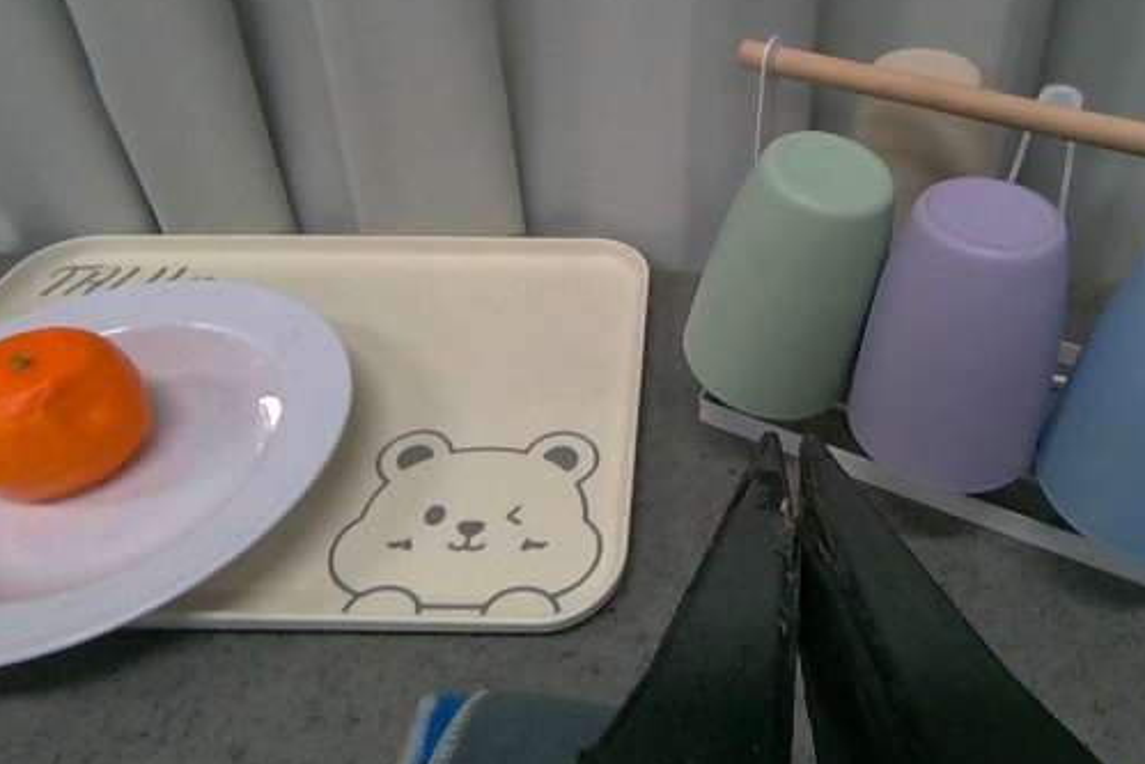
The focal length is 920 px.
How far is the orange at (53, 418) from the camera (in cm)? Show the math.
Physical size ≈ 7.5 cm
Edges: (53, 326), (53, 499)
Size in the image = 499 - 326 = 173 px
Depth = focal length · physical size / size in the image = 920 · 7.5 / 173 = 39.9 cm
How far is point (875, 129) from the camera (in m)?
0.431
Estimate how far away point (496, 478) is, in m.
0.425
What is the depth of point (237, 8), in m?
0.505
